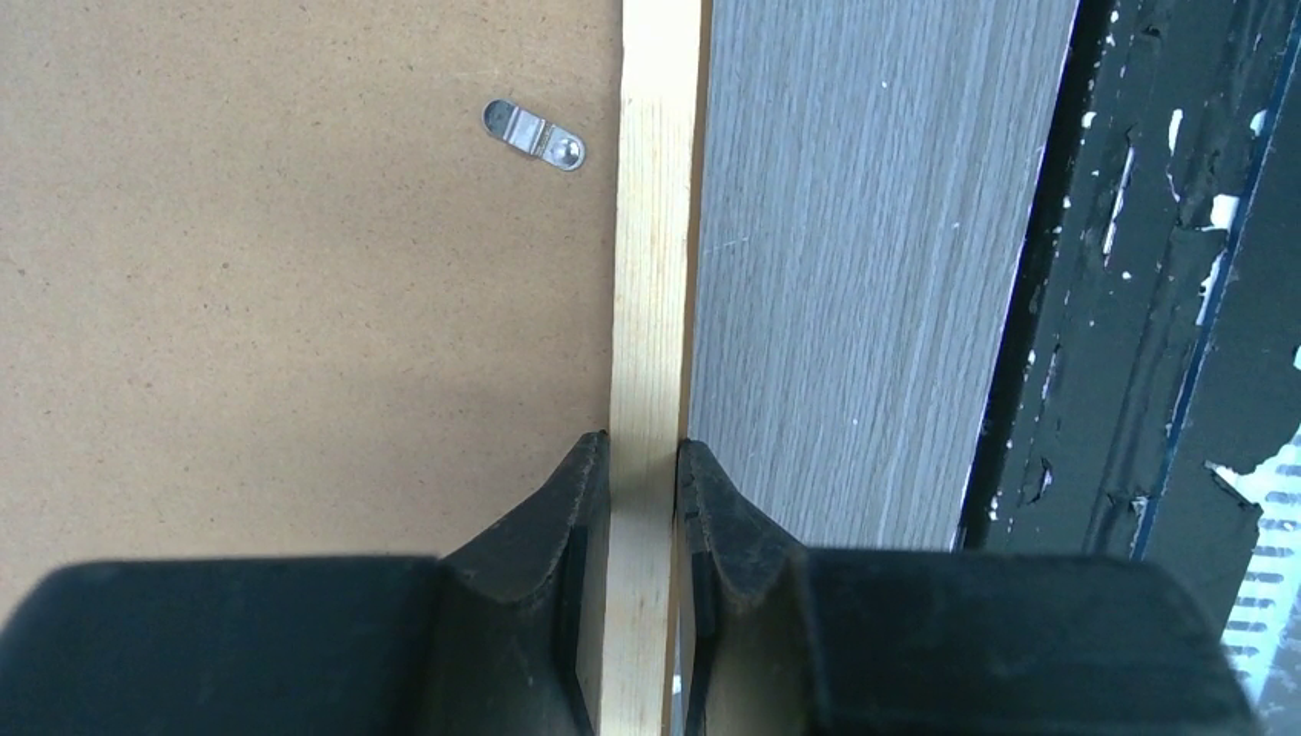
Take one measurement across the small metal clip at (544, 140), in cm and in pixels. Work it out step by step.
Physical size ~ 2.9 cm
Edge pixels: (483, 110), (583, 160)
Apparent size = sqrt((583 - 483)**2 + (160 - 110)**2) = 112 px
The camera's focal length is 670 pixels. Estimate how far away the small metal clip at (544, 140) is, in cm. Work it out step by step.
Depth = focal length * physical size / apparent size = 670 * 2.9 / 112 = 17.3 cm
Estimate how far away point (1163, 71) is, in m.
0.214
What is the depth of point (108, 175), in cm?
16.4
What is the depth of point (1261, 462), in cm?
24.3
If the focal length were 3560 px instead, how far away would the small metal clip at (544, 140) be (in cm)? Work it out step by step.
Depth = focal length * physical size / apparent size = 3560 * 2.9 / 112 = 92.2 cm
